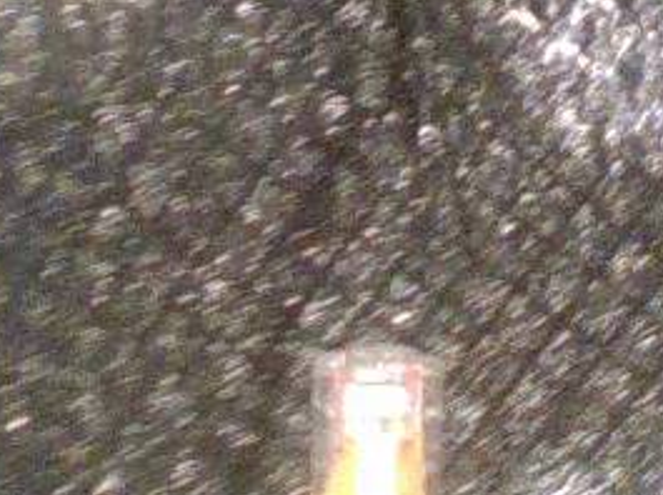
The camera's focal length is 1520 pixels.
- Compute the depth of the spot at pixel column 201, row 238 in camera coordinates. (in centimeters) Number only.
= 25.0
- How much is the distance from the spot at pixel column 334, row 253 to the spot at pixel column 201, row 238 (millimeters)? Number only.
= 22
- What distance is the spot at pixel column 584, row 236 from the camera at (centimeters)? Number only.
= 24.5
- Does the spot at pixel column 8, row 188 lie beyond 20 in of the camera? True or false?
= False
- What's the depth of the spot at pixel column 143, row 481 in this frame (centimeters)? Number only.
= 25.6
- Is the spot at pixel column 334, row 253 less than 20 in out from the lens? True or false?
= True
